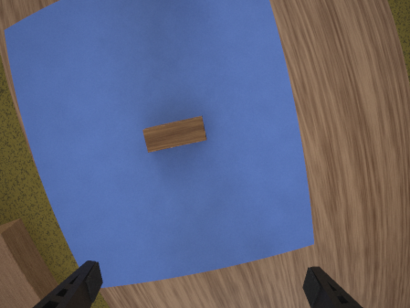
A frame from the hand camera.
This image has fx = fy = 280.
* **planar TCP move to the block:** Left: 0.044 m; up: 0.009 m
* **the block offset from the fingertips along pointing direction:** 0.286 m
